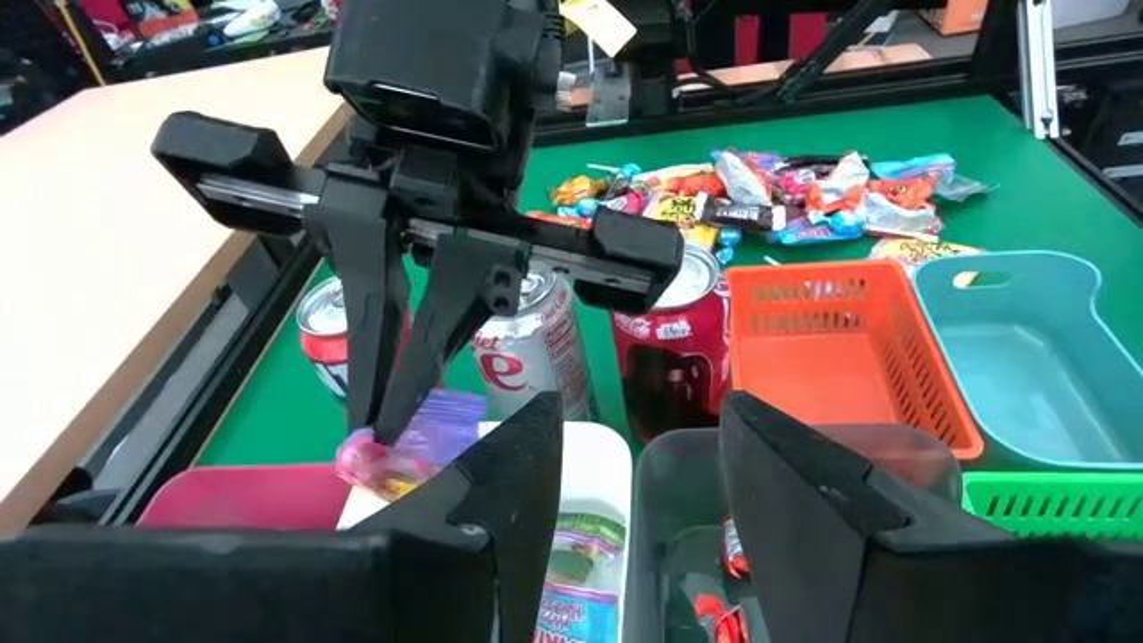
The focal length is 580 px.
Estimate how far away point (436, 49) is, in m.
0.157
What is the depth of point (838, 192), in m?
0.491
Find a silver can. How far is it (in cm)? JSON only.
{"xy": [525, 345], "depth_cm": 30.7}
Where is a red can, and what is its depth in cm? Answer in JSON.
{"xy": [672, 340], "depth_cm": 29.0}
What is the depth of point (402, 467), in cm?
18.5
